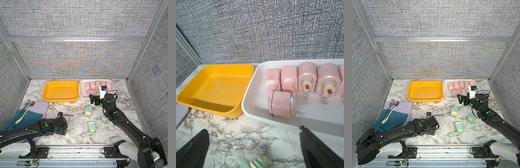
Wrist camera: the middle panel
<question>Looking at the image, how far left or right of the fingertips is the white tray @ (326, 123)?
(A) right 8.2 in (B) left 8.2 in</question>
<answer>(A)</answer>
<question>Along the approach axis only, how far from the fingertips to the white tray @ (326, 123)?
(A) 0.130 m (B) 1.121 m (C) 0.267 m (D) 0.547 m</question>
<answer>(A)</answer>
